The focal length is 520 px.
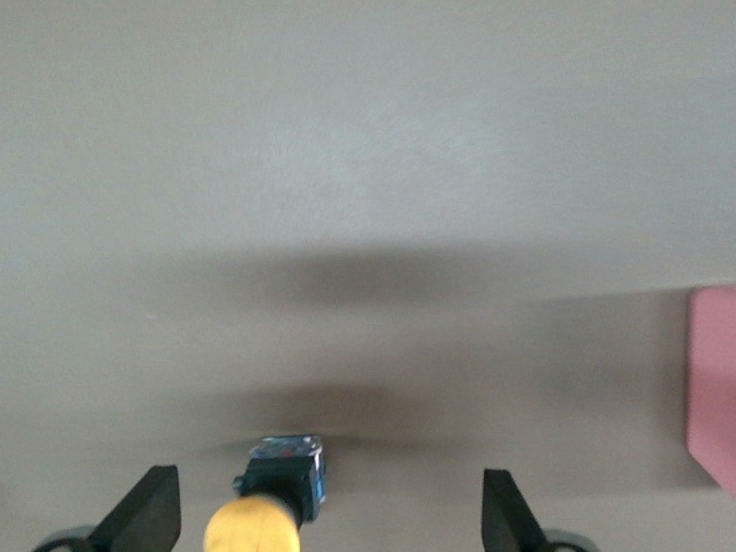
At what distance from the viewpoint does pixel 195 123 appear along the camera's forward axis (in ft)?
0.864

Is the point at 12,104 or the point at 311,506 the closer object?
the point at 311,506

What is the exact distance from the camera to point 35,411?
280 mm

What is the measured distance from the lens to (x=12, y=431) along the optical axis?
0.923 ft

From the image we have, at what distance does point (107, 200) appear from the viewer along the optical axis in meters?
0.268

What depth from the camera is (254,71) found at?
0.854ft

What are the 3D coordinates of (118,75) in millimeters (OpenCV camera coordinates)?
(-126, -101, 261)

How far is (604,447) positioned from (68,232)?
1.016ft

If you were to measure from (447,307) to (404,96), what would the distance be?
10.9cm

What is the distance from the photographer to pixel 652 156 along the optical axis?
10.31 inches

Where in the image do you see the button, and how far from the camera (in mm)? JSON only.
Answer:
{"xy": [256, 543], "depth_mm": 199}

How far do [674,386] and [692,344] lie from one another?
0.082ft

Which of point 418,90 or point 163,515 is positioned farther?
point 418,90

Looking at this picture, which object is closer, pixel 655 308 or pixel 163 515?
pixel 163 515

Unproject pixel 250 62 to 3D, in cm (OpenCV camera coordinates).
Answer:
(-5.9, -10.6, 26.0)

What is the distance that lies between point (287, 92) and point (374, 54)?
0.047 meters

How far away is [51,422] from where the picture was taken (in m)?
0.281

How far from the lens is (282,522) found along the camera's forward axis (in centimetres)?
19.9
